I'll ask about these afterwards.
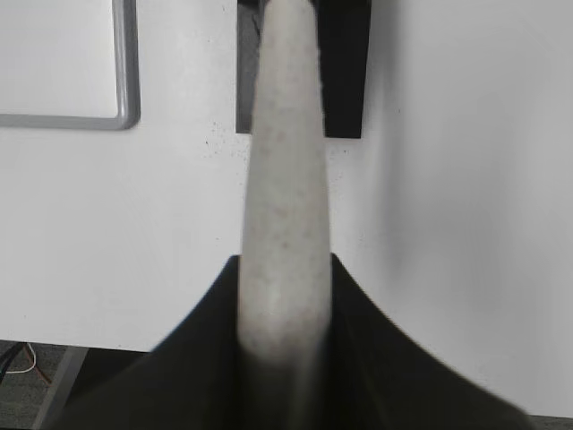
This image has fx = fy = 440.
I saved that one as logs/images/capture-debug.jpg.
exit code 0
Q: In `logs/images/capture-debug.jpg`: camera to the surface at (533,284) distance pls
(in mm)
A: 295
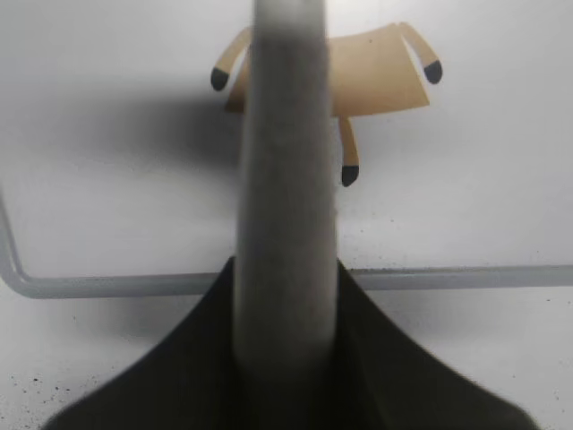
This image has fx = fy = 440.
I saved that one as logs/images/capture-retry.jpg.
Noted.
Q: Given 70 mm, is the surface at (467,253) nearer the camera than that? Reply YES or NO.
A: NO
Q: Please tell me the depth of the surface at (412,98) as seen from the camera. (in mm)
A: 128
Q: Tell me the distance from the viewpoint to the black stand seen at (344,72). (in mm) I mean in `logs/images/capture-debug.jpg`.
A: 266
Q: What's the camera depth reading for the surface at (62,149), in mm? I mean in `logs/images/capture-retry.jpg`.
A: 139
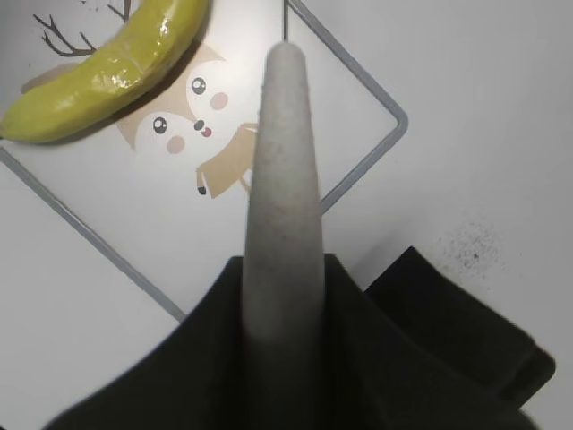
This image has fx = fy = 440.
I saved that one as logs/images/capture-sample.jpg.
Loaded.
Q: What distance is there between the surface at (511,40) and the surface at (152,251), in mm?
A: 292
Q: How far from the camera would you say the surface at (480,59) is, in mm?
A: 306
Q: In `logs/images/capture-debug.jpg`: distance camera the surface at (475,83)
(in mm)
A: 266
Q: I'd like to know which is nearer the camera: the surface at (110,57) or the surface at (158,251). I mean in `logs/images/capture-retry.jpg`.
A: surface at (110,57)
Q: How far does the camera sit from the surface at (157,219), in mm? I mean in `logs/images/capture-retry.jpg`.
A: 146
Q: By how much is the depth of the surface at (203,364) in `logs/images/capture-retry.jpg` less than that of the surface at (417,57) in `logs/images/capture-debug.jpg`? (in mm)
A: 195
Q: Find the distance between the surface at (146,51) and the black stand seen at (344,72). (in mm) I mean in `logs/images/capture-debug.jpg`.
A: 124
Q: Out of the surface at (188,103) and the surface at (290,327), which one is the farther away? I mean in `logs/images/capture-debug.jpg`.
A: surface at (188,103)
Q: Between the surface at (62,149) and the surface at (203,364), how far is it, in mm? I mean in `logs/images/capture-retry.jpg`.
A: 99
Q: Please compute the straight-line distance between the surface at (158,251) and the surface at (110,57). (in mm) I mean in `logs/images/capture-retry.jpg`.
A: 63
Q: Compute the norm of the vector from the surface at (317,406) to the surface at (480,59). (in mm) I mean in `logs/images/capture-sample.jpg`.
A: 291
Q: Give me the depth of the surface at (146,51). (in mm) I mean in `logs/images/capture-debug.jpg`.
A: 275
